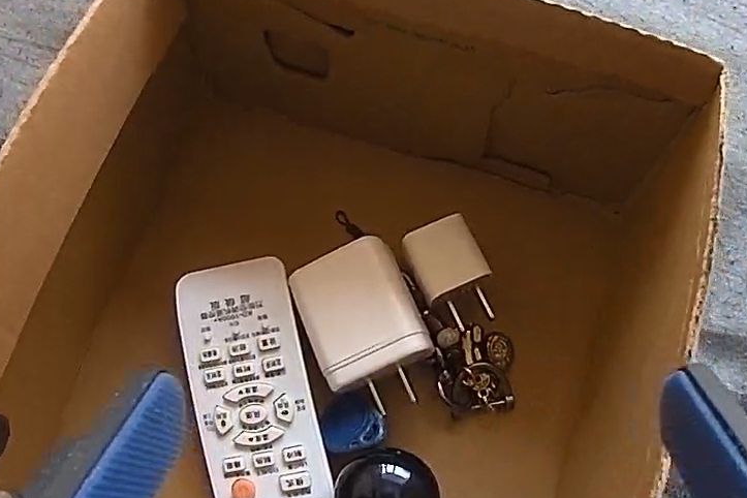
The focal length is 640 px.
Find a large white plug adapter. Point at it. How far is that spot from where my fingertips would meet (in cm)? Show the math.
Where the fingertips would meet: pixel (432, 369), depth ≈ 12.9 cm
Large white plug adapter: pixel (366, 328), depth ≈ 23.1 cm
Forward = object depth - fingertip depth = 23.1 - 12.9 = 10.2 cm
Right of the fingertips ≈ -2.3 cm
Down from the fingertips ≈ 1.3 cm
Distance = √(forward² + right² + down²) = √(10.2² + (-2.3)² + 1.3²) = 10.5 cm
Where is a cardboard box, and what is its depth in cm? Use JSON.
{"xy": [245, 86], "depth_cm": 28.7}
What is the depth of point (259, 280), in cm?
24.3
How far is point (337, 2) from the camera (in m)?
0.221
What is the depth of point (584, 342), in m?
0.262
